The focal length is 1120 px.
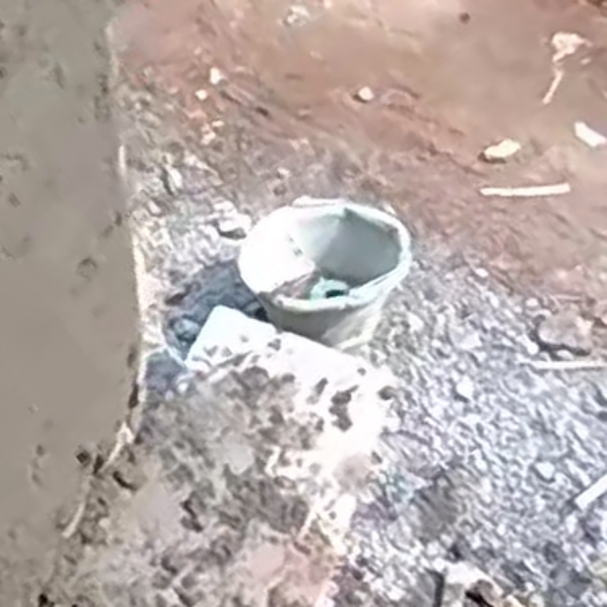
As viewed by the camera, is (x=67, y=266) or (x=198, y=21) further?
(x=198, y=21)

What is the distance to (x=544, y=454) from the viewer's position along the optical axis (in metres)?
1.690

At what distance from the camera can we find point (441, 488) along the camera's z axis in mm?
1646

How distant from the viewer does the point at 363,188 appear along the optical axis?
79.90 inches

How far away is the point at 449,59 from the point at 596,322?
669mm

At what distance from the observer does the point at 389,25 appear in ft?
7.472

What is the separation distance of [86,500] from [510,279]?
0.838 metres

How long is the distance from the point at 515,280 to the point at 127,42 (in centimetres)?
88.6

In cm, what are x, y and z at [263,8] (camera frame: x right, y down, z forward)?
(-8.3, -60.4, 228.9)

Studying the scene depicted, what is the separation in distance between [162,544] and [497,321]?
697 mm

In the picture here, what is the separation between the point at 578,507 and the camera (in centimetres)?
163.5

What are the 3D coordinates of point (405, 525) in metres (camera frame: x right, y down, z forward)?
(0.145, 0.315, 1.609)

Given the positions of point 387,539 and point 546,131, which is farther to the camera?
point 546,131

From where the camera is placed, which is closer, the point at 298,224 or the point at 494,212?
the point at 298,224

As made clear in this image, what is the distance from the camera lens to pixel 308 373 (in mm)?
1593

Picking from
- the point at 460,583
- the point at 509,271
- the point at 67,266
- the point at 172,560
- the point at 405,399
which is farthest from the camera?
the point at 509,271

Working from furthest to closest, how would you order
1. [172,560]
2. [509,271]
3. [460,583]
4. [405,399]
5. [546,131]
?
1. [546,131]
2. [509,271]
3. [405,399]
4. [460,583]
5. [172,560]

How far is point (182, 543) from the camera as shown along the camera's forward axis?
1.427 m

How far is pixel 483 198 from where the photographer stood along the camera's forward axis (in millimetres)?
2023

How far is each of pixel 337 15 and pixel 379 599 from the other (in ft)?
4.065

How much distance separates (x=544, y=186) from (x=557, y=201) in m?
0.048

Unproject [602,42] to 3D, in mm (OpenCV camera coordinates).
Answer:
(620, -540, 2301)

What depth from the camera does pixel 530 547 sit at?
5.263ft
